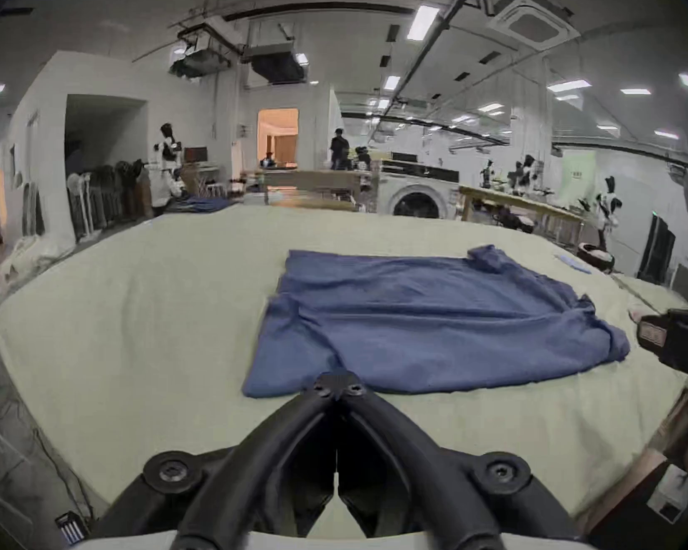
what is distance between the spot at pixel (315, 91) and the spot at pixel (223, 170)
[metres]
Just about 3.159 metres.
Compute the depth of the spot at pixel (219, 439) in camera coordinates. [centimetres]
Somewhere near 14.8 centimetres.
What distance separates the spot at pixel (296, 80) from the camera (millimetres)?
Roughly 4697 millimetres.
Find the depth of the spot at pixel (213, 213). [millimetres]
The camera is 861 millimetres from the spot at pixel (213, 213).
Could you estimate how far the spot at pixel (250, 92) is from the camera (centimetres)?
I'd estimate 481.8 centimetres.
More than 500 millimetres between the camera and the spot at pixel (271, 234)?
Yes.
